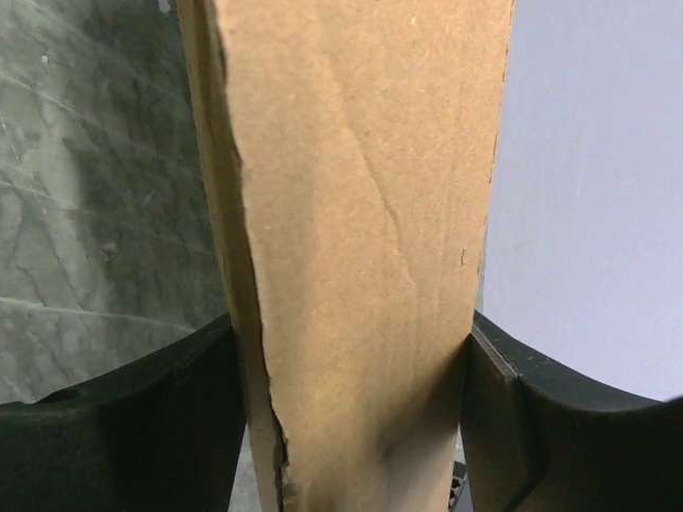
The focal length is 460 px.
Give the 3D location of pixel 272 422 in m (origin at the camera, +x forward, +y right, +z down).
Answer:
(0.087, -0.013, 0.031)

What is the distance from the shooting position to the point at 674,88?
1.480ft

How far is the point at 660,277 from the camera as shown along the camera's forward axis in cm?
47.9

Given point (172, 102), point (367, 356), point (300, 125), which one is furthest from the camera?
point (172, 102)

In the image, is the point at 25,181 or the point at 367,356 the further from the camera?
the point at 25,181

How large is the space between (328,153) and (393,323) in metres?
0.038

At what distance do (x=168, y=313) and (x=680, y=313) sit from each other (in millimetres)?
510

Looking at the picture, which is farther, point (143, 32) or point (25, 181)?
point (143, 32)

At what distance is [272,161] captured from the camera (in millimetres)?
68

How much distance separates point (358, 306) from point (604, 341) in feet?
1.771

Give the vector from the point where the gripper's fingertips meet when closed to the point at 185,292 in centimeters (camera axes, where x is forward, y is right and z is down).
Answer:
(8.7, -8.2, 0.0)

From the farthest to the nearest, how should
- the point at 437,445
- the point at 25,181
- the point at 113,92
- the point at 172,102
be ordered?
the point at 172,102 > the point at 113,92 > the point at 25,181 > the point at 437,445

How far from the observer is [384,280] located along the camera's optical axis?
3.45 inches

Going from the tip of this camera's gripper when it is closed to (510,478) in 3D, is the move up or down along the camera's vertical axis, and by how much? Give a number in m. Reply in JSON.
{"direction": "down", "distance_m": 0.022}

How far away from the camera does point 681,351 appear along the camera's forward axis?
1.556 feet

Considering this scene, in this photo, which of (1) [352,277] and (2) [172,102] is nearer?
(1) [352,277]

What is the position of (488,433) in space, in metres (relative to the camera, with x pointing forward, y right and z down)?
(0.097, 0.032, 0.038)

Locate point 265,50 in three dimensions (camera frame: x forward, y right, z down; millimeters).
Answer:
(62, -10, -27)

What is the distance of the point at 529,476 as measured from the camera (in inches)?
2.83

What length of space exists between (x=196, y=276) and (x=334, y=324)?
172mm

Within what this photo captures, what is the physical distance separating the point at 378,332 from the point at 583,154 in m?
0.518

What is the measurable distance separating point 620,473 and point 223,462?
91mm

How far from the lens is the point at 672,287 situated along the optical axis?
473 millimetres

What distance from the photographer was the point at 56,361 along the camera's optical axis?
191mm

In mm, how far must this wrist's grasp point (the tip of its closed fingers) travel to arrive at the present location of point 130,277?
118

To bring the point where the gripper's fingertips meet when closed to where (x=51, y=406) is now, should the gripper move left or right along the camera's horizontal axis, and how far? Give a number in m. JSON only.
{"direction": "left", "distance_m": 0.046}

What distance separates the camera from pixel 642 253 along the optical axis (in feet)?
1.596
